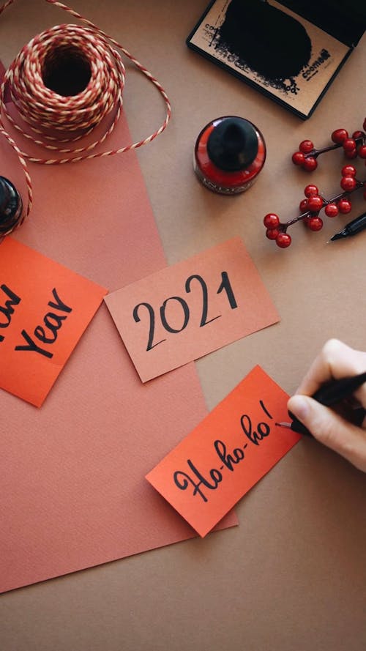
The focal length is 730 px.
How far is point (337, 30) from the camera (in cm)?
42.8
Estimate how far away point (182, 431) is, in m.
0.428
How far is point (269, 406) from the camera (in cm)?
43.0
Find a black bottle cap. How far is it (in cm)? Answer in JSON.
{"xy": [233, 144], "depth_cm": 38.4}
